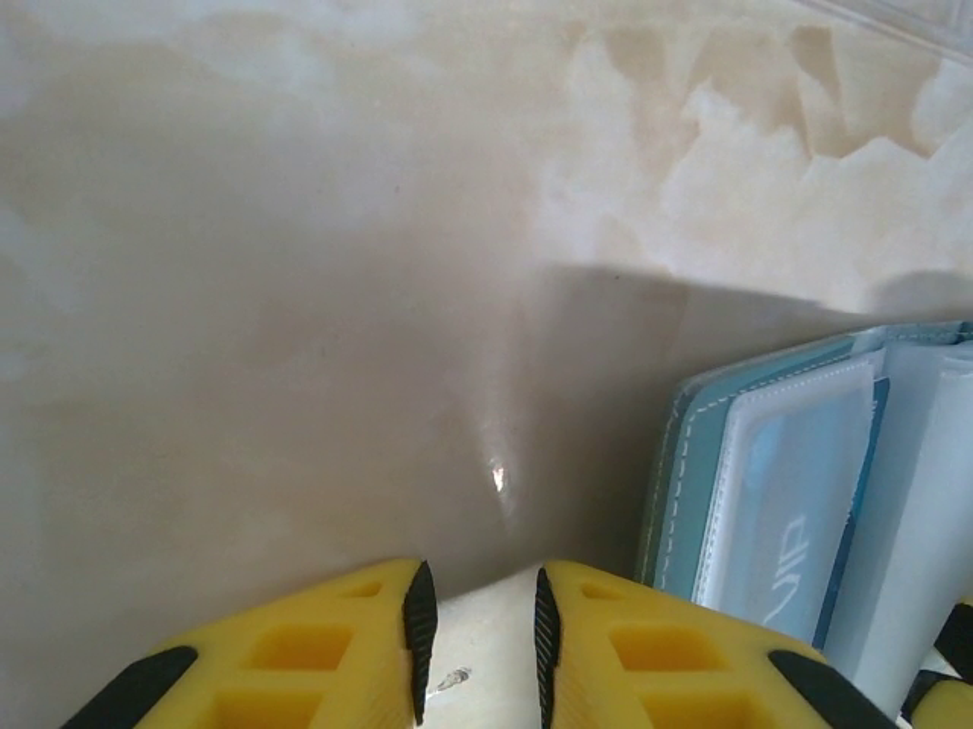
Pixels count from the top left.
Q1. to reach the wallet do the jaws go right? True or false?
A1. True.

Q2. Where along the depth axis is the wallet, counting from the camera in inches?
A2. 4.1 in.

